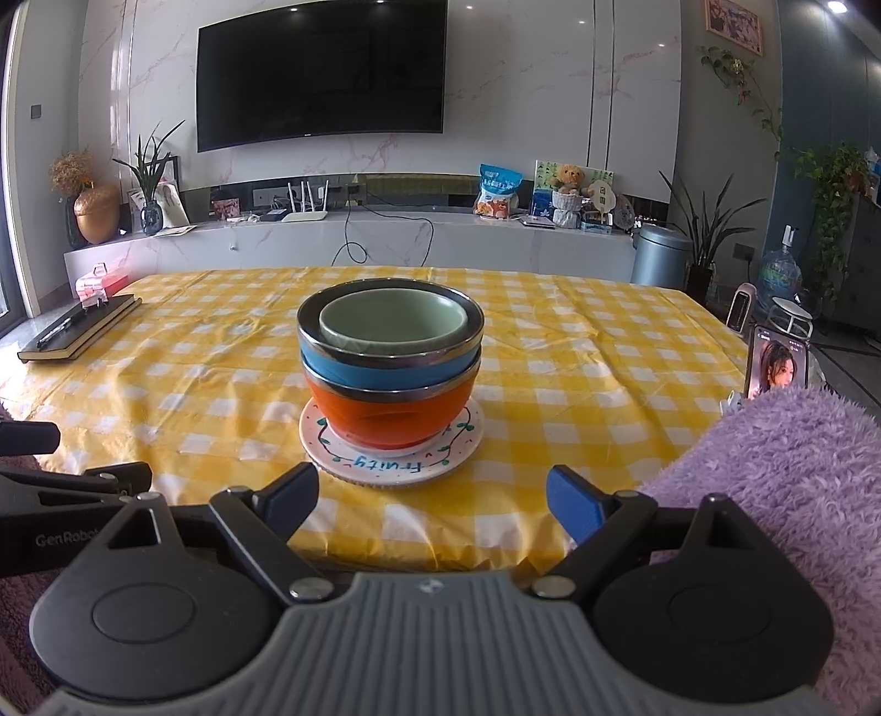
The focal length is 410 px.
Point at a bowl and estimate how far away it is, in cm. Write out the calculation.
Pixel: (368, 418)
Endpoints: (317, 406), (468, 400)
Span in pixels = √((468 − 317)² + (406 − 400)²) = 151 px
Physical span ≈ 10.0 cm
Depth = focal length × physical span ÷ span in pixels = 410 × 10.0 ÷ 151 = 27.2 cm
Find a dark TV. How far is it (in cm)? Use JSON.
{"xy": [328, 65], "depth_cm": 140.8}
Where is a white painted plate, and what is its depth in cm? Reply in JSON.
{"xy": [362, 466], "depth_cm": 28.4}
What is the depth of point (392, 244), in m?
1.682
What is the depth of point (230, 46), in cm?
130.7
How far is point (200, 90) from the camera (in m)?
1.409
